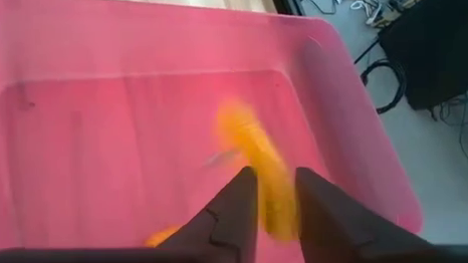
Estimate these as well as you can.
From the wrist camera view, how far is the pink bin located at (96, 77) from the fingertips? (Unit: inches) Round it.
7
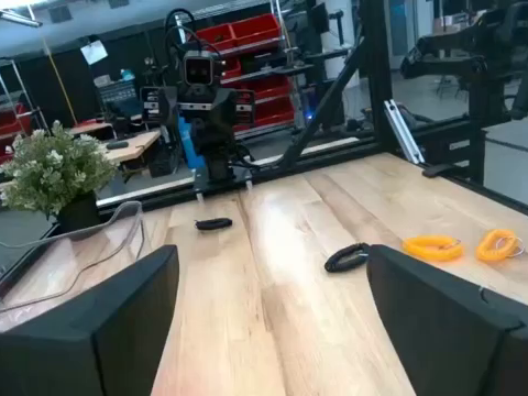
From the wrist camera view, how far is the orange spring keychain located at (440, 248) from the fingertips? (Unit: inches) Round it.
15
